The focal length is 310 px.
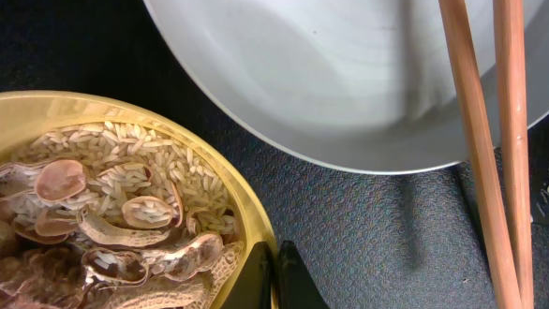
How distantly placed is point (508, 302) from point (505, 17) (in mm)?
104

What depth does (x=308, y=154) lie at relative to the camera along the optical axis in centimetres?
11.3

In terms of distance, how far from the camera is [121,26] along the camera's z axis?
115mm

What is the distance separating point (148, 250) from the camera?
0.113 meters

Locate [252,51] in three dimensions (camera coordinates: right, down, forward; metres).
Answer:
(-0.009, -0.041, 0.119)

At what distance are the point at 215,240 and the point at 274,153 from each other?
0.043 m

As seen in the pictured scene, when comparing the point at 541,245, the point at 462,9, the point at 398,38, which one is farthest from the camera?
the point at 541,245

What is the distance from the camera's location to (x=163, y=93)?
0.122m

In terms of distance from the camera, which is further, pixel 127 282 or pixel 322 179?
pixel 322 179

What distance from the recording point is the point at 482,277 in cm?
15.7

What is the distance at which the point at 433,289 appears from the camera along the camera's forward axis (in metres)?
0.156

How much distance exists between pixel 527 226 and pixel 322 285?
0.092 m

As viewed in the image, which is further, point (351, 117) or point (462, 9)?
point (351, 117)

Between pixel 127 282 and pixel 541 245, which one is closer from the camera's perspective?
pixel 127 282

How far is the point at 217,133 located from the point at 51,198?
0.065 metres

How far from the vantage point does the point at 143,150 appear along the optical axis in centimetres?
11.4

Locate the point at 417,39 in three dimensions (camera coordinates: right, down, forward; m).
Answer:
(0.060, -0.048, 0.125)

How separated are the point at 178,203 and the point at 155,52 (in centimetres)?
5.9

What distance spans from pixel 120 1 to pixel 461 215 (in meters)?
0.177

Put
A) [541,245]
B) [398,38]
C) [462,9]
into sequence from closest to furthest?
[462,9]
[398,38]
[541,245]

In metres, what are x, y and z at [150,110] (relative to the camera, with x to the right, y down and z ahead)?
(-0.046, -0.016, 0.113)

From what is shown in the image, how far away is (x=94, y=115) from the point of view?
0.364ft

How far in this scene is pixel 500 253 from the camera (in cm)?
11.3
